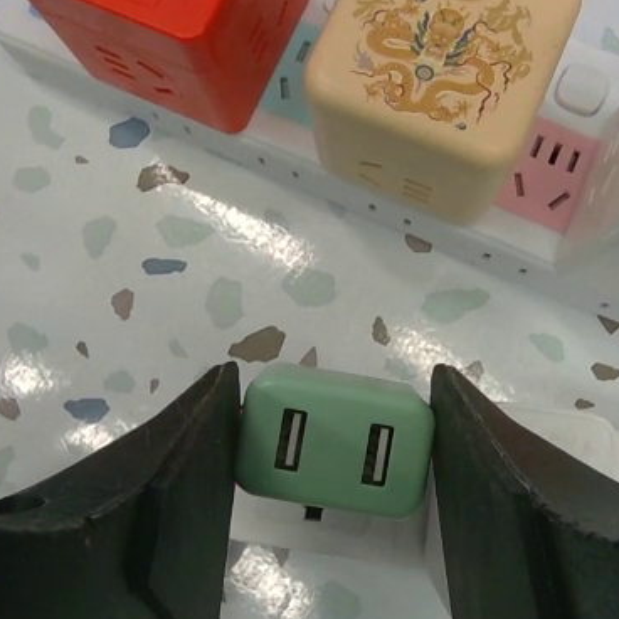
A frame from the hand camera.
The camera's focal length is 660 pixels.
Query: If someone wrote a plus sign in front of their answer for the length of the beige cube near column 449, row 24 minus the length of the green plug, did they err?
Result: no
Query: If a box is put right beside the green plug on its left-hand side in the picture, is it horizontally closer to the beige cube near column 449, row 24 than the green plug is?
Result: no
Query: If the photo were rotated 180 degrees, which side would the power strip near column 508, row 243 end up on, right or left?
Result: left
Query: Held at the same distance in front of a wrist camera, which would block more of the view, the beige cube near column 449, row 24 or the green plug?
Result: the beige cube
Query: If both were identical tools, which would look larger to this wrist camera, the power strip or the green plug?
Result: the green plug
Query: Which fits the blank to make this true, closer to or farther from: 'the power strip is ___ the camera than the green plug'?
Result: farther from
